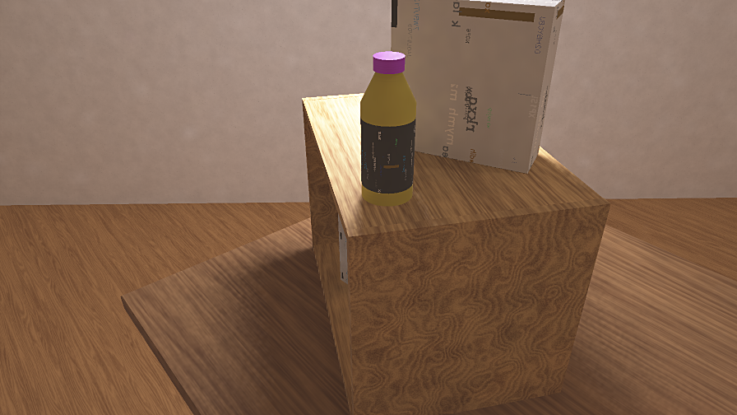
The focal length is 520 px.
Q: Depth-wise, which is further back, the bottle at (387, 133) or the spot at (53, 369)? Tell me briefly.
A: The spot at (53, 369) sits farther back.
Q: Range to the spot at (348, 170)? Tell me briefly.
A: About 24.1 in from the camera.
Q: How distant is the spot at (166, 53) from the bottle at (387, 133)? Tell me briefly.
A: About 90.1 in, straight-line.
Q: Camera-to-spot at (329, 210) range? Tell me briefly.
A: Maybe 36.6 in.
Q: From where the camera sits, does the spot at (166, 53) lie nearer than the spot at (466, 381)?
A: no
